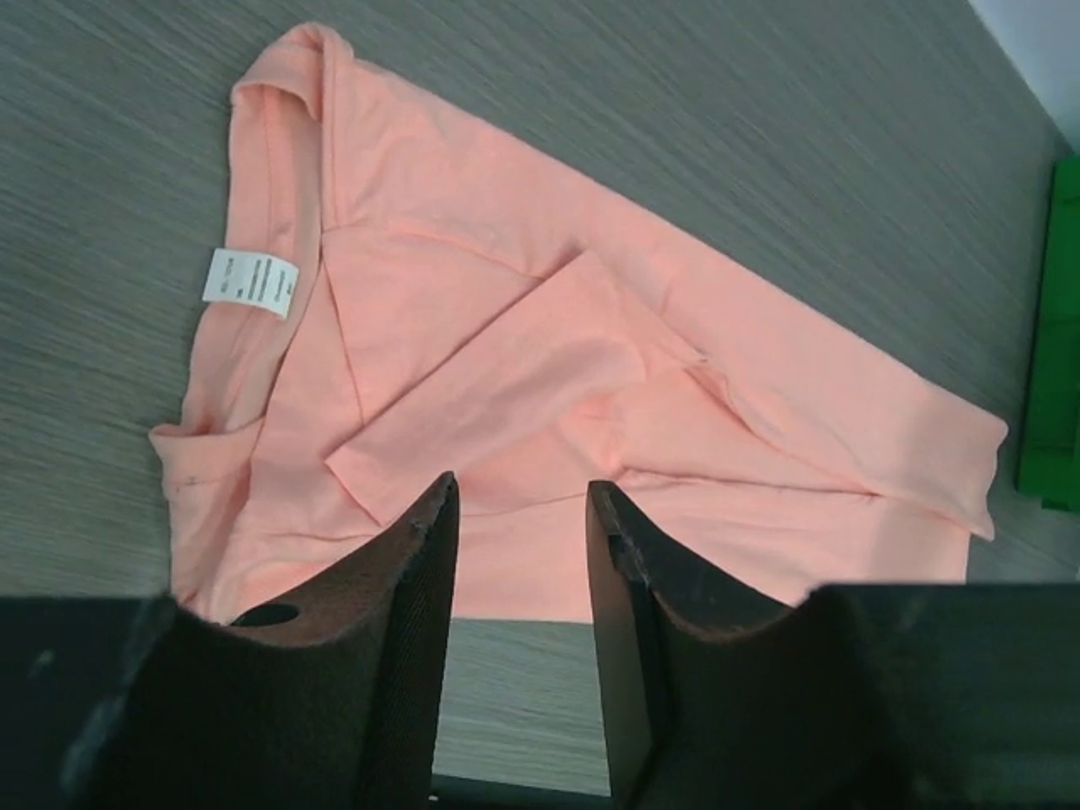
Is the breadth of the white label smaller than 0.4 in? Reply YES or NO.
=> NO
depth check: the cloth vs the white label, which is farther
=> The cloth
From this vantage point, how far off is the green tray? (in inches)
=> 24.5 in
